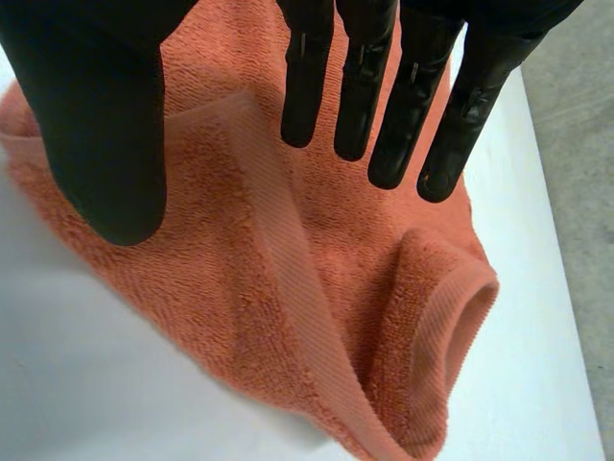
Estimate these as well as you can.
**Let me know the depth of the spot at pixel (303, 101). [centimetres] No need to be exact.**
15 centimetres

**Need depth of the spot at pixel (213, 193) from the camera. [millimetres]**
147 millimetres

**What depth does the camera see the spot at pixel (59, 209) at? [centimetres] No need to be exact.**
12 centimetres

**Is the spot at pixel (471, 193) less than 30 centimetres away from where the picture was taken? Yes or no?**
no

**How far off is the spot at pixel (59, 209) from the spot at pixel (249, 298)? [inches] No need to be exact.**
3 inches

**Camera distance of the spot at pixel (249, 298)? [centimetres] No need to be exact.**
14 centimetres

